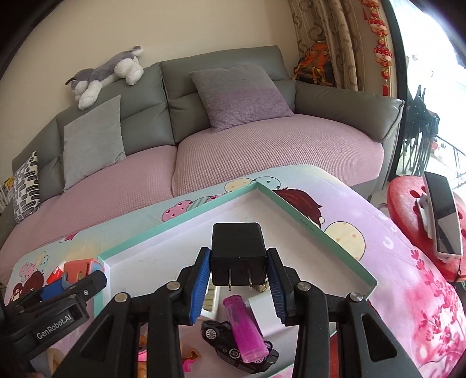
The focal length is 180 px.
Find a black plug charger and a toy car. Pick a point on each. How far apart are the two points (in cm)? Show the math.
Black plug charger: pixel (238, 257), depth ~ 10.6 cm
Toy car: pixel (217, 333), depth ~ 11.9 cm
Offset across the image ~ 7.6 cm
Depth offset = 11.9 - 10.6 = 1.3 cm
Straight-line distance = sqrt(offset across the image**2 + depth offset**2) = sqrt(7.6**2 + 1.3**2) = 7.7 cm
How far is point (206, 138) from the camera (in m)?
0.649
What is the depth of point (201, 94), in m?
0.712
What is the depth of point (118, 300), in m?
0.060
